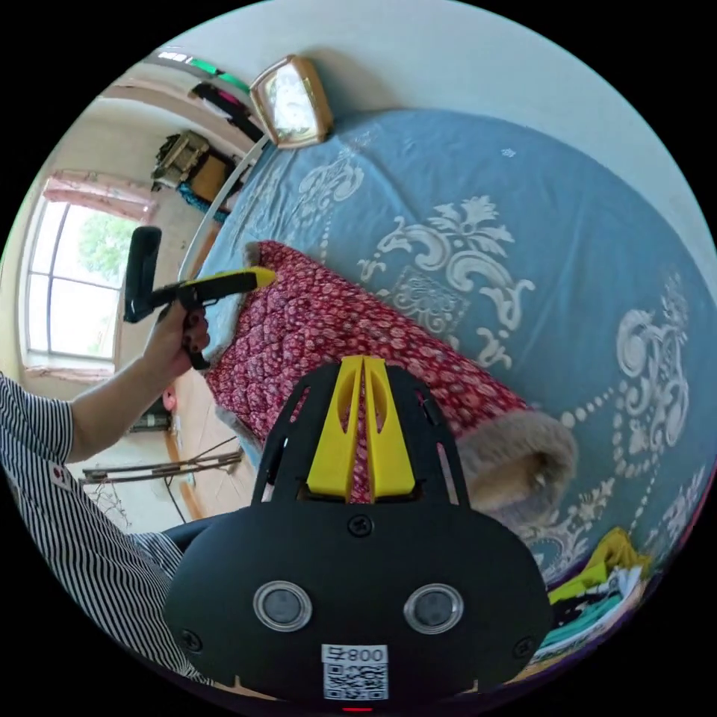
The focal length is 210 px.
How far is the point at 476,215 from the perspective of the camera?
22.5 cm

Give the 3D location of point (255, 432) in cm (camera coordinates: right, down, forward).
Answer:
(-18.2, 11.8, 32.9)

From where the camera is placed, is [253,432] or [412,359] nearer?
[412,359]

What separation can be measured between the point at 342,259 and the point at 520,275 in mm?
276

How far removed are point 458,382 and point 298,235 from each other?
44.1cm

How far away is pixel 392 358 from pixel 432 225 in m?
0.21

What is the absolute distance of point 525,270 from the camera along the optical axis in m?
0.20

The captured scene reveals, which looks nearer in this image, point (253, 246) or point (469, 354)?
point (469, 354)

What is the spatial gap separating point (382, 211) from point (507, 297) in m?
0.24

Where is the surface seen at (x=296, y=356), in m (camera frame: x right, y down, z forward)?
(-0.090, -0.012, 0.285)

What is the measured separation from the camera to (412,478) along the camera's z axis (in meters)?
0.06

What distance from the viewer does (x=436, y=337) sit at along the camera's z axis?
255 mm

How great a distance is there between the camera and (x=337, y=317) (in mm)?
262

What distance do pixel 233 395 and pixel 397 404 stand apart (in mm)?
372

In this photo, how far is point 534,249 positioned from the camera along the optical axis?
18.9 cm

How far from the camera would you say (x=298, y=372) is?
28.1 cm

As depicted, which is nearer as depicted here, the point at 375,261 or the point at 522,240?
the point at 522,240

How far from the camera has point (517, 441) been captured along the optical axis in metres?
0.13

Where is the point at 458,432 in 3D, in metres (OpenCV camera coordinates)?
(0.090, 0.061, 0.175)

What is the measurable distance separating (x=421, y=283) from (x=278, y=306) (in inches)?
8.64

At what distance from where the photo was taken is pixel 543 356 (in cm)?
18.7
